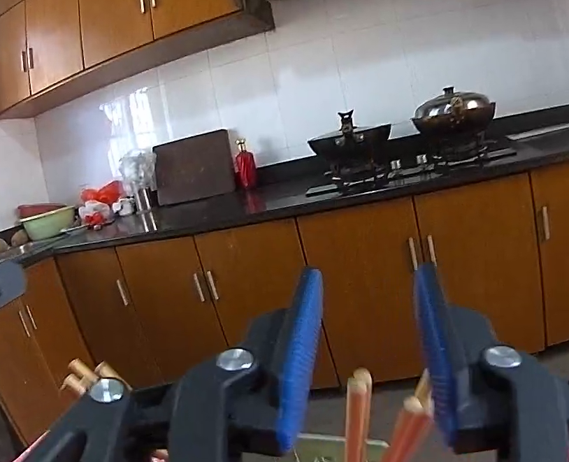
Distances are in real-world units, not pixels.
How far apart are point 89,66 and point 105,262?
0.862m

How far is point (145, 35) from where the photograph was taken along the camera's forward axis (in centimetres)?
161.4

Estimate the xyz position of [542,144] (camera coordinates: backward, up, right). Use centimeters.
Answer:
(-130.6, 29.0, 90.6)

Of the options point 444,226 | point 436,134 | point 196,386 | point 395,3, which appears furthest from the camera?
point 395,3

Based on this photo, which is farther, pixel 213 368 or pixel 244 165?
pixel 244 165

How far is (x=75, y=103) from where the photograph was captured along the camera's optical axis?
2.245m

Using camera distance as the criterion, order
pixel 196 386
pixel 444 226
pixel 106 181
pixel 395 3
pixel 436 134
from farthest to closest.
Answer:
pixel 106 181
pixel 395 3
pixel 436 134
pixel 444 226
pixel 196 386

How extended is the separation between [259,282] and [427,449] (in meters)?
0.785

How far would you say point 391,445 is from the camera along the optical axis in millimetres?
177

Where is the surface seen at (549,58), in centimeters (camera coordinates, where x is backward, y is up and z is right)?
(-152.9, 74.7, 115.6)

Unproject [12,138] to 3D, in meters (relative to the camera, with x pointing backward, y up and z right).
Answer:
(-2.193, 0.468, -1.670)

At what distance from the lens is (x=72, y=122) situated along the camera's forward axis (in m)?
2.282

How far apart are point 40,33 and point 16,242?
3.553ft

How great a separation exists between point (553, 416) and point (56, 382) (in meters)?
1.996

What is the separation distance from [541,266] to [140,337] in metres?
1.579

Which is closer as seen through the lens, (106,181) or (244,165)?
(244,165)

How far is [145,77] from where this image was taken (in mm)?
2074

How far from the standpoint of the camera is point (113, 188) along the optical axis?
2.196 metres

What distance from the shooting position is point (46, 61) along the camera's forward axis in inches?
70.62

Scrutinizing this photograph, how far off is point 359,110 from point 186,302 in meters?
1.085

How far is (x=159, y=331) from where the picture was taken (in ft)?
5.582

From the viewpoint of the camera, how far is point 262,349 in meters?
0.095

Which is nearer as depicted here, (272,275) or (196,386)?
(196,386)
